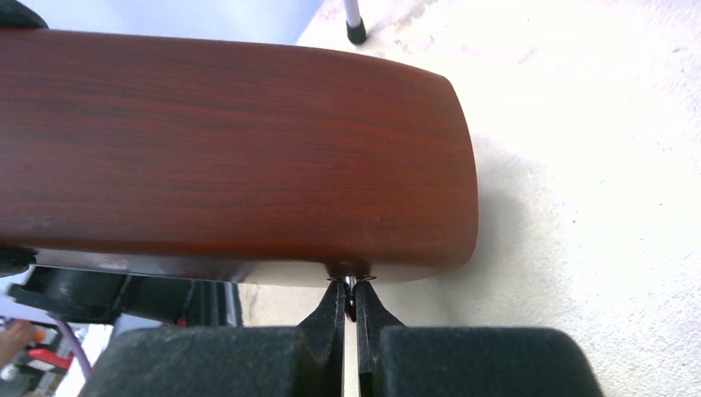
[INFO] Euclidean distance the surface at [72, 262] to the surface at [154, 59] (metres): 0.07
[INFO] Euclidean distance the surface at [355, 275] to the surface at [683, 74] (metres): 0.15
[INFO] Euclidean distance the surface at [498, 325] to the surface at [431, 33] (metres): 0.23
[INFO] the surface at [498, 325] camera distance (metres): 0.15
[INFO] closest to lens, the surface at [154, 59] or the surface at [355, 275]: surface at [154, 59]
[INFO] the surface at [72, 262]-the surface at [431, 33] closer to camera: surface at [72, 262]
[INFO] closer to camera (the surface at [683, 74] vs the surface at [194, 129]): surface at [194, 129]
